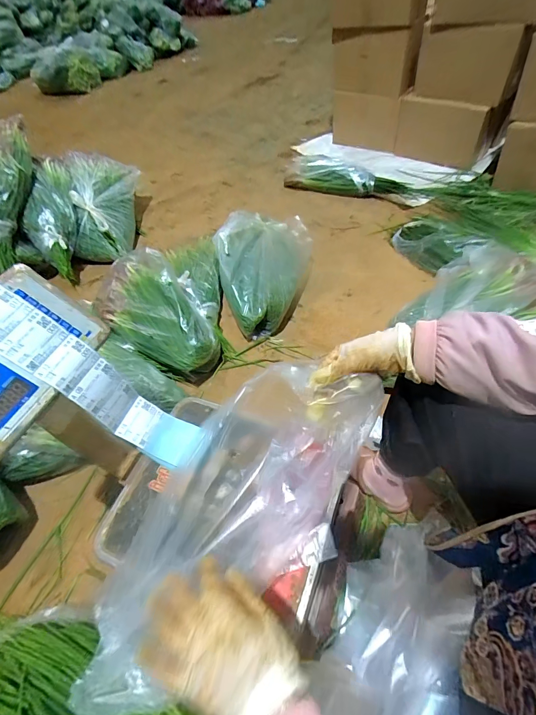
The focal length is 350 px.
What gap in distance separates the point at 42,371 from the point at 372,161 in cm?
156.1

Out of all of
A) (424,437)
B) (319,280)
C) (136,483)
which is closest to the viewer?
(424,437)

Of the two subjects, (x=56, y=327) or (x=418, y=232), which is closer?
(x=56, y=327)

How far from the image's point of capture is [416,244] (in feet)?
3.73

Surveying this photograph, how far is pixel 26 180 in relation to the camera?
1220 millimetres

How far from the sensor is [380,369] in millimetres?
411

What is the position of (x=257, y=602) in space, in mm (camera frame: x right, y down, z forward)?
(-10, 227, 326)

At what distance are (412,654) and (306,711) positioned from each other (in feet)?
0.83

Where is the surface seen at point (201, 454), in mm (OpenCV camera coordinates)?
(-110, 159, 578)

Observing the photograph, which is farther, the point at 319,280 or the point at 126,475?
the point at 319,280

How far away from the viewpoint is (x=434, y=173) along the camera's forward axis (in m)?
1.43

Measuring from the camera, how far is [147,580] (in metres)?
0.45

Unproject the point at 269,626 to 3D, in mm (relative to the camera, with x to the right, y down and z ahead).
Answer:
(1, 235, 305)

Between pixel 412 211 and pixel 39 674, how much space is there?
1.59 m

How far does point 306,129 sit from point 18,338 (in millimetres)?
2204

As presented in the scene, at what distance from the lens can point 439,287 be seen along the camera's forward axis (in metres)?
0.92

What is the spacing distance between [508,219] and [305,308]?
77.3cm

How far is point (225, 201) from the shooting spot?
59.96 inches

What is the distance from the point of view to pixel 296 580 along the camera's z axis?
480mm

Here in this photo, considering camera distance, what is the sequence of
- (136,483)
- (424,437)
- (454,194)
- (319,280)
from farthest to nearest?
(454,194) > (319,280) > (136,483) > (424,437)

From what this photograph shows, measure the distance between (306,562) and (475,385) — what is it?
1.075ft

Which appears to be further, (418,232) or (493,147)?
(493,147)

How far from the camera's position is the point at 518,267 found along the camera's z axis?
876 millimetres
